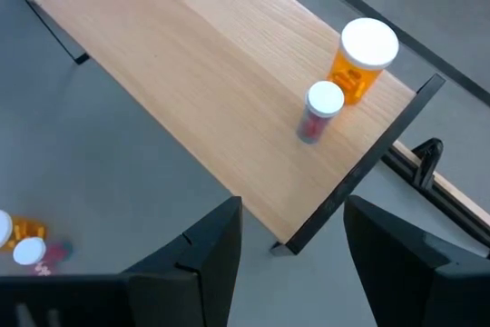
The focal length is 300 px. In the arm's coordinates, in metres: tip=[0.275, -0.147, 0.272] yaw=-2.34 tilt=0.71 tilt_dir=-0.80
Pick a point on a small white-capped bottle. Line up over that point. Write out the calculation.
Small white-capped bottle: at (319, 112)
Where the gripper would land: (280, 244)
Offset right in the image: about 0.024 m
Offset up in the image: about 0.084 m
Image right, in the arm's axes = (cos(yaw), sin(yaw)) = (cos(-2.34), sin(-2.34)) = (-0.696, -0.718)
Image up, in the arm's axes = (-sin(yaw), cos(yaw)) = (0.718, -0.696)
Move = offset right * image right + offset up * image up = 0.024 * (-0.696, -0.718) + 0.084 * (0.718, -0.696) = (0.044, -0.076) m
Target = tip + move = (0.275, -0.147) + (0.044, -0.076) = (0.319, -0.223) m
Length of the move = sqrt(0.044^2 + (-0.076)^2) = 0.088 m
Lined up already (within 0.02 m)? 0.088 >= 0.02, so no
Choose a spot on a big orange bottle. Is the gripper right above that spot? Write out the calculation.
Big orange bottle: at (365, 56)
Where the gripper would land: (280, 244)
Offset right in the image: about 0.060 m
Offset up in the image: about 0.129 m
Image right, in the arm's axes = (cos(yaw), sin(yaw)) = (cos(-2.34), sin(-2.34)) = (-0.696, -0.718)
Image up, in the arm's axes = (-sin(yaw), cos(yaw)) = (0.718, -0.696)
Move = offset right * image right + offset up * image up = 0.060 * (-0.696, -0.718) + 0.129 * (0.718, -0.696) = (0.051, -0.133) m
Target = tip + move = (0.275, -0.147) + (0.051, -0.133) = (0.326, -0.280) m
Length of the move = sqrt(0.051^2 + (-0.133)^2) = 0.142 m
Lined up (within 0.02 m)? 0.142 >= 0.02, so no
